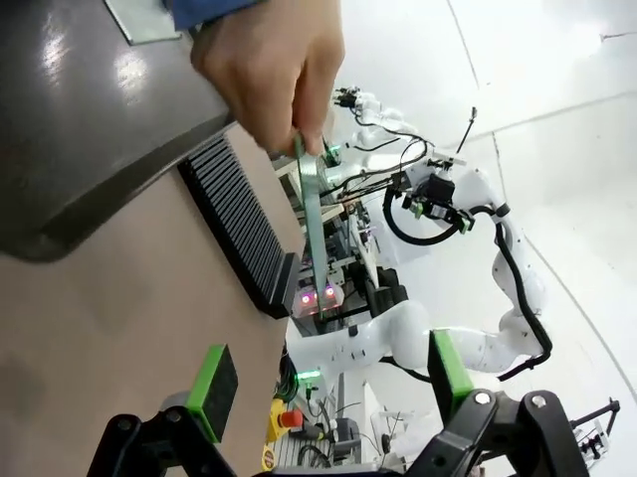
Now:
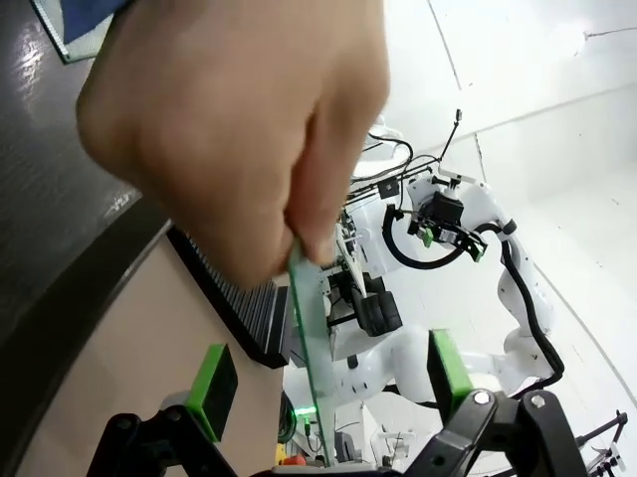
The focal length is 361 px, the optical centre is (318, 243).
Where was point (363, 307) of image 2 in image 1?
[376, 300]
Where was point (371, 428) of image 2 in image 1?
[372, 406]
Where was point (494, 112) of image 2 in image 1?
[511, 112]
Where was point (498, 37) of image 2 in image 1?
[516, 37]
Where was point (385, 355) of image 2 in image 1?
[384, 325]
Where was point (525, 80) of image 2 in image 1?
[542, 81]
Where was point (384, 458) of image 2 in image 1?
[383, 437]
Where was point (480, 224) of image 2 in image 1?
[474, 206]
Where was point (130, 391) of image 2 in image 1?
[153, 306]
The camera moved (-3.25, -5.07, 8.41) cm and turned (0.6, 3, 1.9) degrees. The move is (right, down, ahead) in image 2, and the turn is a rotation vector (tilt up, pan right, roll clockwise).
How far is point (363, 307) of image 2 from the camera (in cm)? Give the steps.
Same point in image 1: (376, 300)
Lens distortion: small
Corrected for the turn = (376, 300) rotated by (-0.6, -3, -1.9) degrees = (359, 302)
Disparity in y = 302 − 307 = -5 px, too small to triangulate
Depth ≈ 312.1 cm
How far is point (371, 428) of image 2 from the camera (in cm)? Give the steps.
Same point in image 1: (372, 406)
Lens distortion: too large to triangulate
Depth ≈ 118.2 cm
